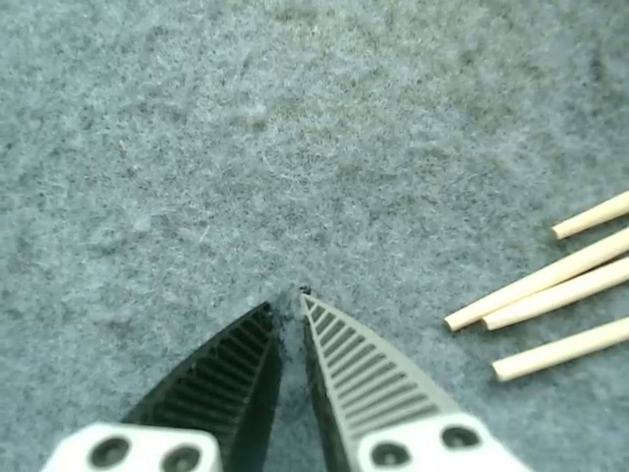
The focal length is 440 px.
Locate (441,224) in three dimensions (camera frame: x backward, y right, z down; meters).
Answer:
(-0.130, 0.038, -0.003)

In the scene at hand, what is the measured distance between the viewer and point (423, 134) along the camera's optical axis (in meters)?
0.132

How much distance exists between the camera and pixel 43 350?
0.137 meters

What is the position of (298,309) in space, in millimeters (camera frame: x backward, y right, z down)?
(-131, -5, 22)

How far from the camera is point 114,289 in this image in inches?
5.36

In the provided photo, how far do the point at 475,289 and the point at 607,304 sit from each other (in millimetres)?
37

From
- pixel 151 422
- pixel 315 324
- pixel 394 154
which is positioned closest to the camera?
pixel 151 422

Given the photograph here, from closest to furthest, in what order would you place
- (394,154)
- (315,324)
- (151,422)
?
(151,422), (315,324), (394,154)

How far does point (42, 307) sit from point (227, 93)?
8.7cm

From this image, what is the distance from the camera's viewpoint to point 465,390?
0.127 meters

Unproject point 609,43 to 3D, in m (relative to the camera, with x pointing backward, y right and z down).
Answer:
(-0.129, 0.086, -0.056)

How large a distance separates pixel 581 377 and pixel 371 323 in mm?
60

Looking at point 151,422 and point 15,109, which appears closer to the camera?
point 151,422

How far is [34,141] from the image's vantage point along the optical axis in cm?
14.2

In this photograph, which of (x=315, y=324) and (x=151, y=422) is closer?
(x=151, y=422)

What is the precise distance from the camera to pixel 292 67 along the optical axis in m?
0.136

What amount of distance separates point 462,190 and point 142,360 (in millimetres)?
108

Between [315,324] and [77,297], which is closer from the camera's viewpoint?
[315,324]

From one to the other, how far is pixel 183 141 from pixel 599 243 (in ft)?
0.409

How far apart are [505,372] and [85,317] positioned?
12.4 cm

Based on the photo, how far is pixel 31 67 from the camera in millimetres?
143

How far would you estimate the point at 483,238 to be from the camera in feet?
0.424

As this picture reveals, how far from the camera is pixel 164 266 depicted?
13.5 centimetres
